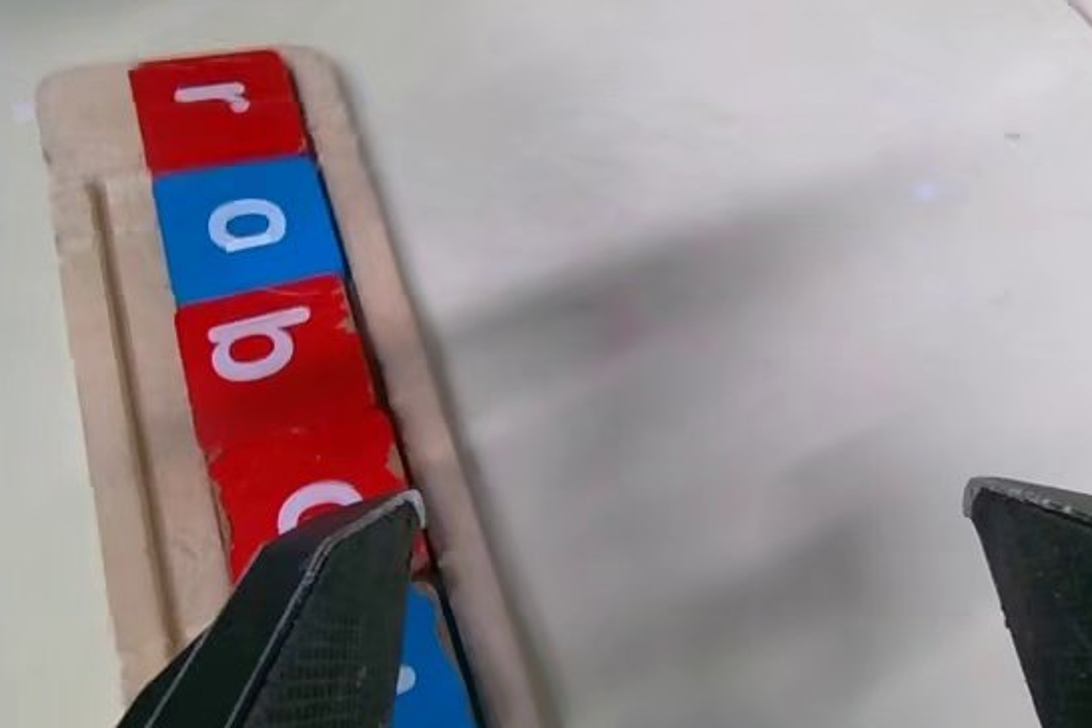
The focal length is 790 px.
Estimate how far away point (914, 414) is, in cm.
17.3
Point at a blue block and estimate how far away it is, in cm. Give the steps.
Pixel: (243, 225)
Endpoints: (162, 242), (327, 209)
Span in pixels = √((327 - 162)² + (242 - 209)²) = 168 px
Actual span ≈ 3.1 cm
Distance = focal length · actual span / span in pixels = 790 · 3.1 / 168 = 14.6 cm
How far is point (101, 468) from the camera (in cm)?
13.3
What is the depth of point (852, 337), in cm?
18.1
